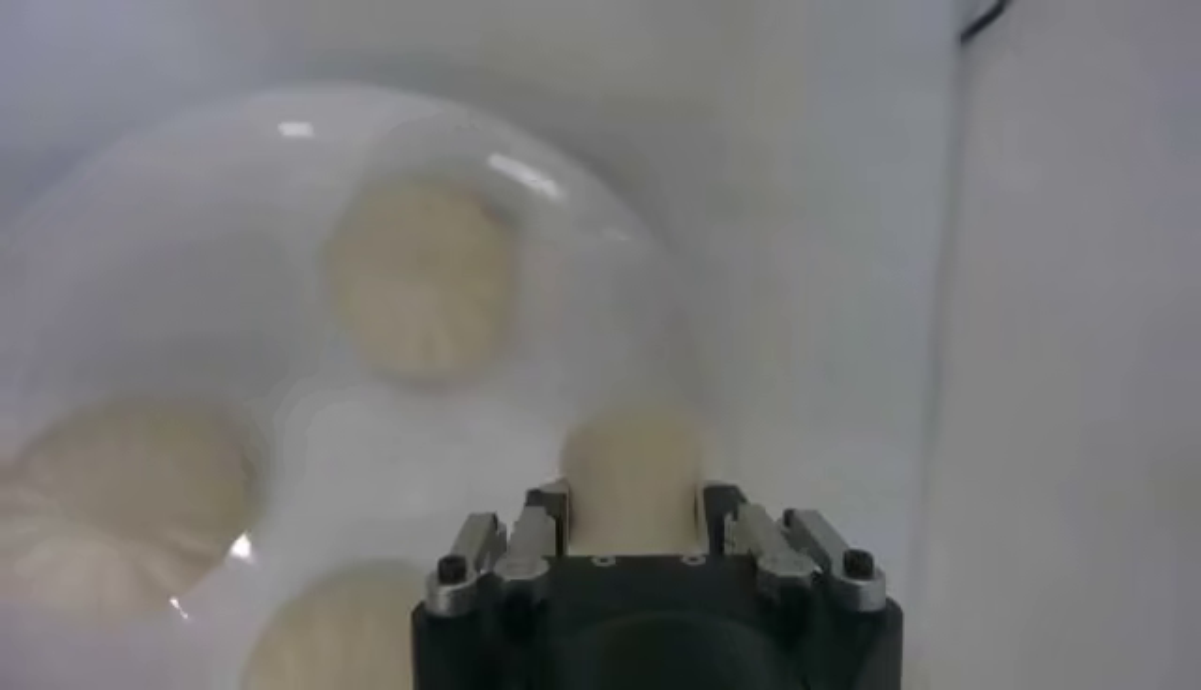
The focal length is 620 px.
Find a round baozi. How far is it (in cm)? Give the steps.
Position in the image: (419, 250)
Endpoints: (419, 184), (419, 377)
Size in pixels = 377 - 184 = 193 px
True size ~ 8.4 cm
Depth = focal length * true size / size in pixels = 620 * 8.4 / 193 = 27.0 cm
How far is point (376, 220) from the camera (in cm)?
26.2
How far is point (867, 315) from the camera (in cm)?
35.2
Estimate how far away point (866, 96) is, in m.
0.347
